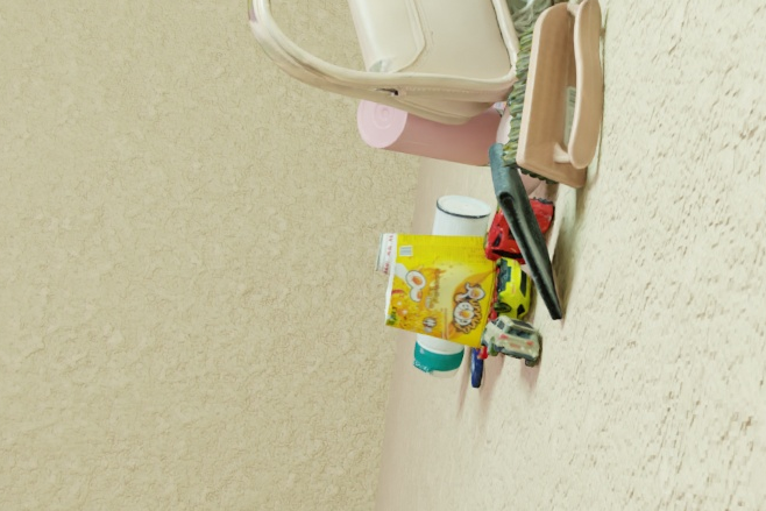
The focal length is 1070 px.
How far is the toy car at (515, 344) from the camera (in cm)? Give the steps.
Edge pixels: (483, 332), (542, 350)
Physical span across the line of sight: about 5.3 cm
Span in pixels = sqrt((542 - 483)^2 + (350 - 332)^2) = 62 px
Depth = focal length * physical span / span in pixels = 1070 * 5.3 / 62 = 91.5 cm
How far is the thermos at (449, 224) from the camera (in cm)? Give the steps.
Edge pixels: (464, 195), (434, 374)
Physical span across the line of sight: about 22.2 cm
Span in pixels = sqrt((464 - 434)^2 + (374 - 195)^2) = 181 px
Depth = focal length * physical span / span in pixels = 1070 * 22.2 / 181 = 131.2 cm
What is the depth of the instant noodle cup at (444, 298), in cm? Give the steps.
Edge pixels: (380, 268), (495, 269)
Physical span across the line of sight: about 11.8 cm
Span in pixels = sqrt((495 - 380)^2 + (269 - 268)^2) = 115 px
Depth = focal length * physical span / span in pixels = 1070 * 11.8 / 115 = 109.8 cm
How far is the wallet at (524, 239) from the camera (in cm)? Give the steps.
Edge pixels: (492, 145), (559, 319)
Physical span across the line of sight: about 14.7 cm
Span in pixels = sqrt((559 - 492)^2 + (319 - 145)^2) = 186 px
Depth = focal length * physical span / span in pixels = 1070 * 14.7 / 186 = 84.6 cm
